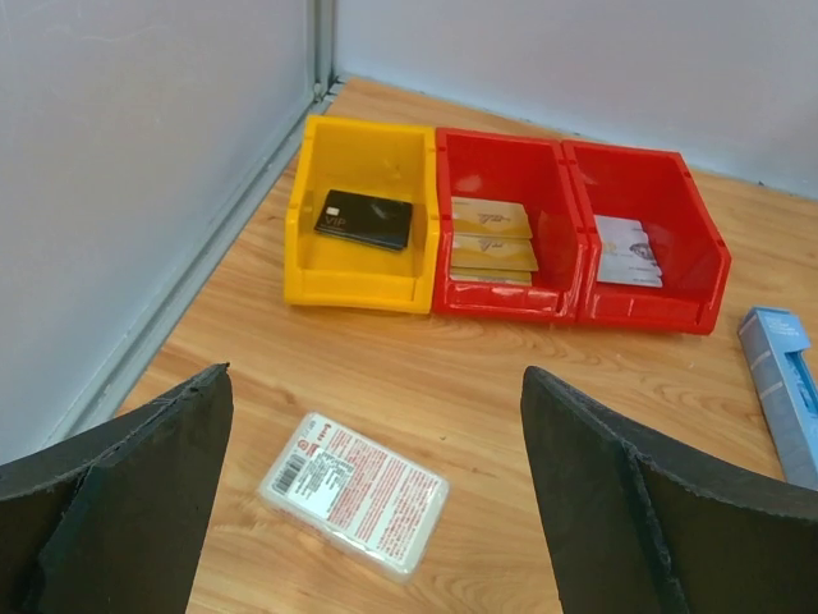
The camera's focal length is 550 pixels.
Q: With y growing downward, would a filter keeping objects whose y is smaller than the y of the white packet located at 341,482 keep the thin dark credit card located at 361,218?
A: yes
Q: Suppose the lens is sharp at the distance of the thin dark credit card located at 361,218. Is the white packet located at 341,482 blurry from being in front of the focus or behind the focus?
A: in front of the focus
